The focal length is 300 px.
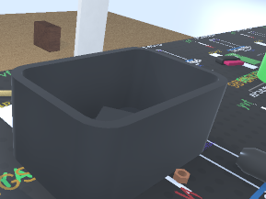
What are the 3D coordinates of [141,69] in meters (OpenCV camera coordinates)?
(0.006, -0.027, 0.274)

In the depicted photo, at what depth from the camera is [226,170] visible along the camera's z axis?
0.751ft

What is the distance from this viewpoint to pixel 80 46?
8.010 ft

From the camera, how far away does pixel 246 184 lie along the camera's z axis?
217 millimetres

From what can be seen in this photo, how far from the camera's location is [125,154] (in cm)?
15.2

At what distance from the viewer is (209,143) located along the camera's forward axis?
260 millimetres

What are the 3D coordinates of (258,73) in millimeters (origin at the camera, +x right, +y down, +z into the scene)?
(174, -35, 455)

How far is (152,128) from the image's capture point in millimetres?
162

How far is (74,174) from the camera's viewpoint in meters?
0.15

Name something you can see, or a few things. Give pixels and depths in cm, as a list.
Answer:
- bin (116, 149): 14.4 cm
- nut (181, 176): 20.3 cm

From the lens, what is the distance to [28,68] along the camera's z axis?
185mm
